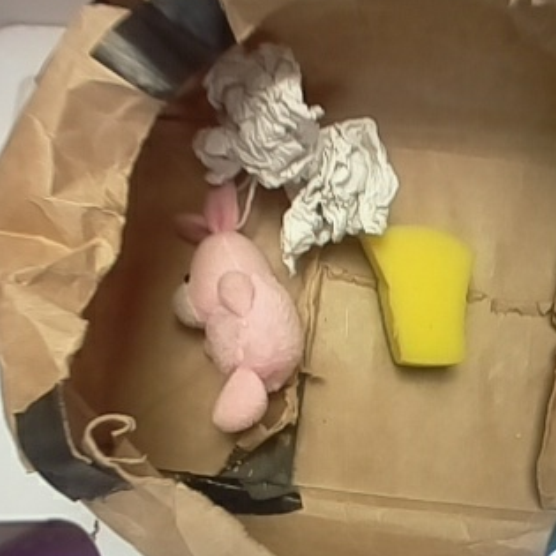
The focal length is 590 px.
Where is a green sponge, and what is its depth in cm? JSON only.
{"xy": [420, 292], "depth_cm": 21.7}
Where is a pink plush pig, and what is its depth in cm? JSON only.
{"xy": [242, 316], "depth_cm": 20.0}
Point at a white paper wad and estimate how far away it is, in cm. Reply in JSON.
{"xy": [299, 150], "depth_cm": 19.8}
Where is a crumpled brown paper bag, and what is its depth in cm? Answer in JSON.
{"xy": [124, 150], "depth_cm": 15.6}
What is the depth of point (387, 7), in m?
0.178
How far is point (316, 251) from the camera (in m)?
0.239
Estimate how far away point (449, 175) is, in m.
0.247
